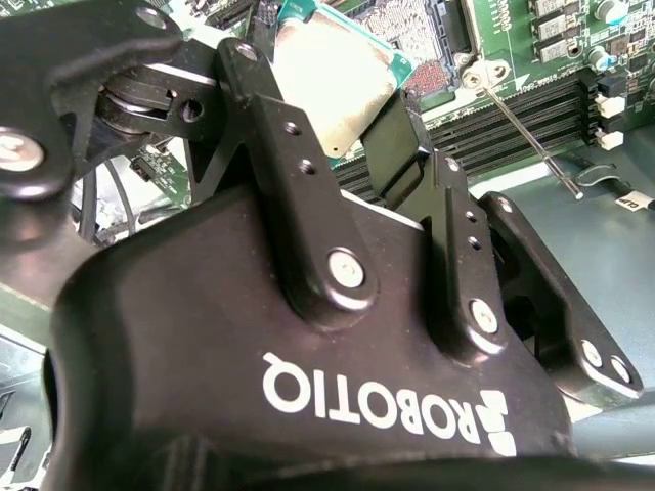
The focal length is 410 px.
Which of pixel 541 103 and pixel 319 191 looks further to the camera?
pixel 541 103

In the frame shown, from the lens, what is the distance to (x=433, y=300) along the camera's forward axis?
0.282ft

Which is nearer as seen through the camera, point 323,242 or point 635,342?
point 323,242

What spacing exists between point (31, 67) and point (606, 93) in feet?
0.676

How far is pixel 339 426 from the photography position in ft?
0.198

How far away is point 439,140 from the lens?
0.211m

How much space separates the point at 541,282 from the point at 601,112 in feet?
0.406

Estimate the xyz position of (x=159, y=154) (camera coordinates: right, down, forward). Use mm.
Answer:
(-90, -48, 220)

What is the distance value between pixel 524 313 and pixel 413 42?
0.124m

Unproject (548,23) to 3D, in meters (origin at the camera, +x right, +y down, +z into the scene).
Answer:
(0.093, -0.092, 0.167)

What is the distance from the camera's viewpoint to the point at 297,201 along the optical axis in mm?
76

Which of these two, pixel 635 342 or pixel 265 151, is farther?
pixel 635 342

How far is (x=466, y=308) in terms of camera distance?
3.13 inches

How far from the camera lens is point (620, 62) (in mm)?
181

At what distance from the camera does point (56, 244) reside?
62mm

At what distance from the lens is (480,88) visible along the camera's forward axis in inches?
7.45

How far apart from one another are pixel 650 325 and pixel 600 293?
0.021m
